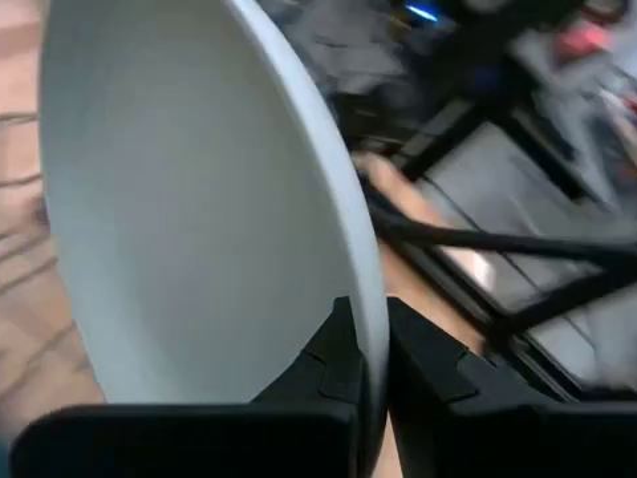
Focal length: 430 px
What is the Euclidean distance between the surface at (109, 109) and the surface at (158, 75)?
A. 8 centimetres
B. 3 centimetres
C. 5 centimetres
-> B.
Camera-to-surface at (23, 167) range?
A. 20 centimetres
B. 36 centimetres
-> B.
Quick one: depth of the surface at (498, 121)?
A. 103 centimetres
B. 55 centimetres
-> A.
